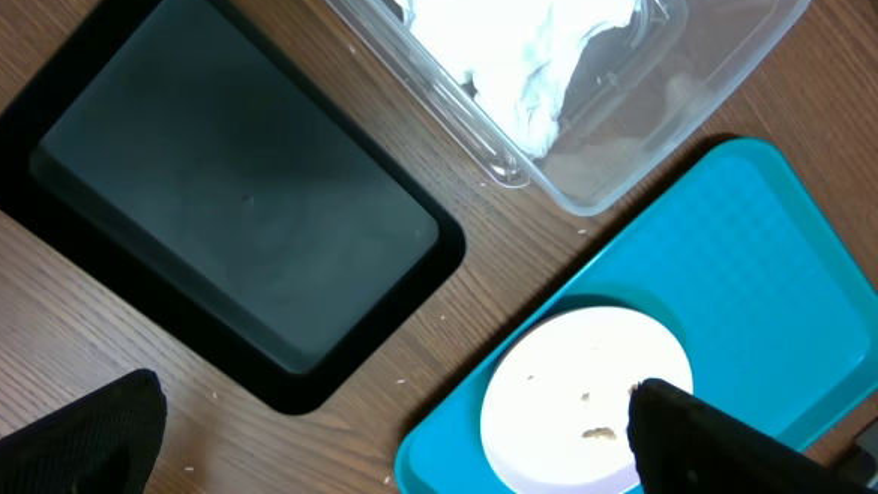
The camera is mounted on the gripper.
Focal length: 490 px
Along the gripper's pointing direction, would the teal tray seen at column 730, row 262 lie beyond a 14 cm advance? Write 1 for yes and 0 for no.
1

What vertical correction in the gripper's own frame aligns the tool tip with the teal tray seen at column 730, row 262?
Down 13.9 cm

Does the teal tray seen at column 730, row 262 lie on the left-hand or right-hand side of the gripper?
Right

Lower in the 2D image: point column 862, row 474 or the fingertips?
Point column 862, row 474

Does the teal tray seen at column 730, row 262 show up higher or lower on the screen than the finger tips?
Higher

